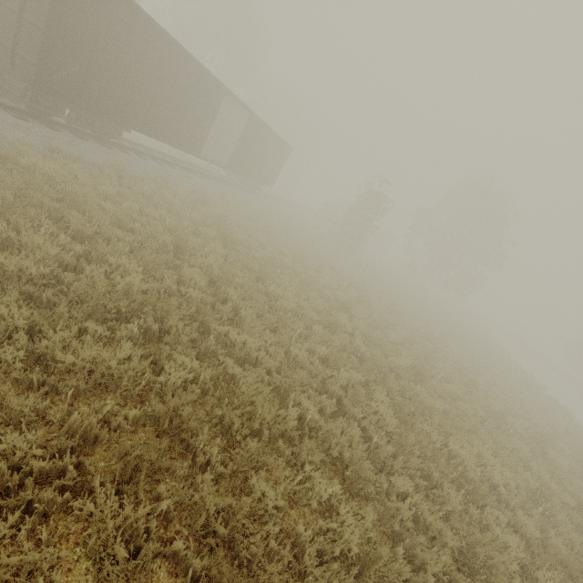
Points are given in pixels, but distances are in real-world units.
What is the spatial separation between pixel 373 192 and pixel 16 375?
2662 centimetres

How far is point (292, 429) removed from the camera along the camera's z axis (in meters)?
4.82

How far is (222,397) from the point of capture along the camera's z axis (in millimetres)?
4812

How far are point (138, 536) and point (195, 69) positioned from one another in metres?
15.6

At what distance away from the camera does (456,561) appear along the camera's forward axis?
174 inches

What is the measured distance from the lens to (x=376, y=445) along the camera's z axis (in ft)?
17.5

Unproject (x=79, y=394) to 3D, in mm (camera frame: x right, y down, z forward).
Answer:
(-2632, 1285, 3623)

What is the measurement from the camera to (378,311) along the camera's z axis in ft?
44.3

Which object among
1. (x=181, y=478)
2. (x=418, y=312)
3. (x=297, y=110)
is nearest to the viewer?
(x=181, y=478)

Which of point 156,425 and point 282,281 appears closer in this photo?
point 156,425

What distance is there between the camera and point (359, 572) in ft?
11.4

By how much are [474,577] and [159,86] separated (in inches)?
643

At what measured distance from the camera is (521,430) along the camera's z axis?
9844 millimetres

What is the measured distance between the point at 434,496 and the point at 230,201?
16633mm

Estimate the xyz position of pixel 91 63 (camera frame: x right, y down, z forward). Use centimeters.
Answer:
(-639, -730, 932)

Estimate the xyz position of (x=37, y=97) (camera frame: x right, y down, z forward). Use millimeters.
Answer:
(-7928, -6078, 9109)

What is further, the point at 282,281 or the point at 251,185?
the point at 251,185

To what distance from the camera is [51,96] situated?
8.95 metres

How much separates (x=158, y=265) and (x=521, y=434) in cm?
1312

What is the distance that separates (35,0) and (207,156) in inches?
398

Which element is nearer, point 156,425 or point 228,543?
point 228,543

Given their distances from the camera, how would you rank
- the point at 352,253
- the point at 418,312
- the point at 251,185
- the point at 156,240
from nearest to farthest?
the point at 156,240 < the point at 418,312 < the point at 251,185 < the point at 352,253

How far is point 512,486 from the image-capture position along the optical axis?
21.8 ft
